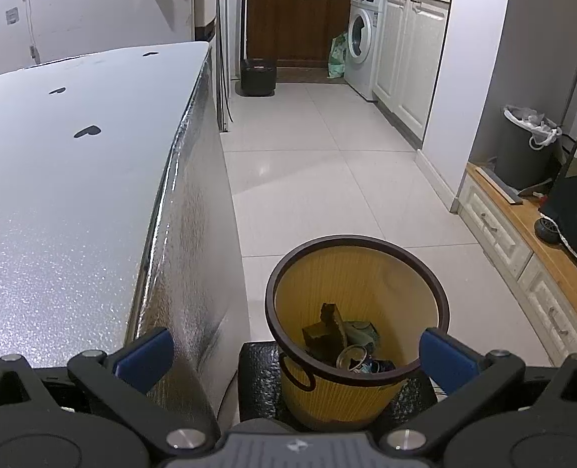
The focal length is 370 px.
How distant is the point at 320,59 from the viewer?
3038 millimetres

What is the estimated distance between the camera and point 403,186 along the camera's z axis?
1.670 meters

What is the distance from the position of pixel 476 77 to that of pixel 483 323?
3.079 ft

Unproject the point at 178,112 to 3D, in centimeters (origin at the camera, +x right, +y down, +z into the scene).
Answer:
(-10.5, -11.6, 33.2)

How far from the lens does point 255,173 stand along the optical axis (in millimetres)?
1691

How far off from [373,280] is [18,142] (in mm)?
538

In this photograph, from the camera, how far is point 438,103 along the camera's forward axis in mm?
1591

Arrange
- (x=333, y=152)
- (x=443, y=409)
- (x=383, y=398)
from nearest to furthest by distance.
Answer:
(x=443, y=409) → (x=383, y=398) → (x=333, y=152)

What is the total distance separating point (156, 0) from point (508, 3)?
3.876ft

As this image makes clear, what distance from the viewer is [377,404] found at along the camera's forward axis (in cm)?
48.0

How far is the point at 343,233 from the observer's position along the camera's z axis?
139.0 centimetres

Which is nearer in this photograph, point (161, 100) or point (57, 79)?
point (161, 100)

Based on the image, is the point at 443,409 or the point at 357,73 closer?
the point at 443,409

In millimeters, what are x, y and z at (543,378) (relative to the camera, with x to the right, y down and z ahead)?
(67, 37, 75)

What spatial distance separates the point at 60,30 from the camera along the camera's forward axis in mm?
936

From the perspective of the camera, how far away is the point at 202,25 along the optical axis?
1.067 m

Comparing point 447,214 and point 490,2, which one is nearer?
point 490,2

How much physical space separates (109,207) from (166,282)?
0.195ft

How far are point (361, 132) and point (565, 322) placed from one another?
157.2cm

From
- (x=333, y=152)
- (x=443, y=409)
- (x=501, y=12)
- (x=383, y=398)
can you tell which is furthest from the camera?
(x=333, y=152)

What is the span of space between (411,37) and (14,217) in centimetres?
211.1

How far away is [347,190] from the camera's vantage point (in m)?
1.619

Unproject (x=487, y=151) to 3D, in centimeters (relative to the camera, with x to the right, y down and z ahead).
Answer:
(80.7, -34.0, 133.4)
